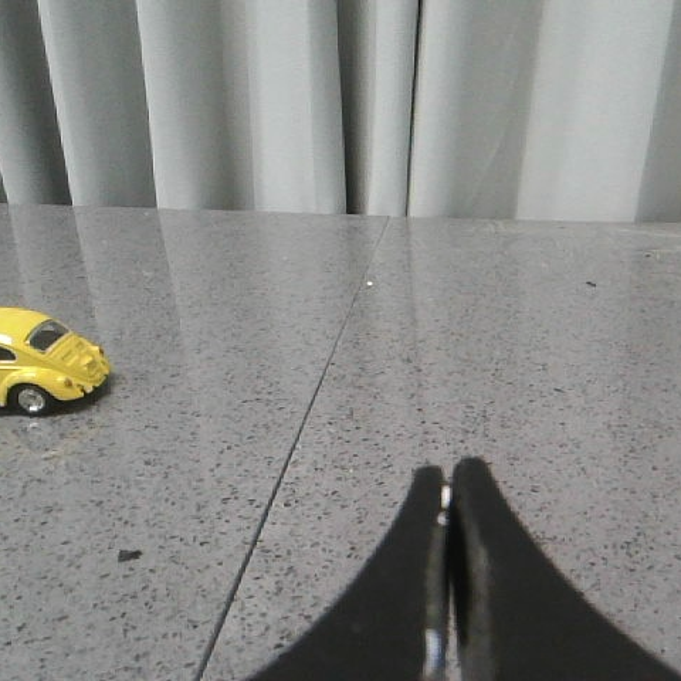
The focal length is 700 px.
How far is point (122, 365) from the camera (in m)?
0.376
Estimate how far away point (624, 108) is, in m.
0.661
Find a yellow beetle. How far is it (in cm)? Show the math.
Location: (47, 365)
Endpoints: (53, 319), (53, 405)
Span in pixels = 405 − 319 = 86 px
Actual span ≈ 4.3 cm
Depth = focal length × actual span ÷ span in pixels = 700 × 4.3 ÷ 86 = 35.0 cm
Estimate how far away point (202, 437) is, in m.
0.312
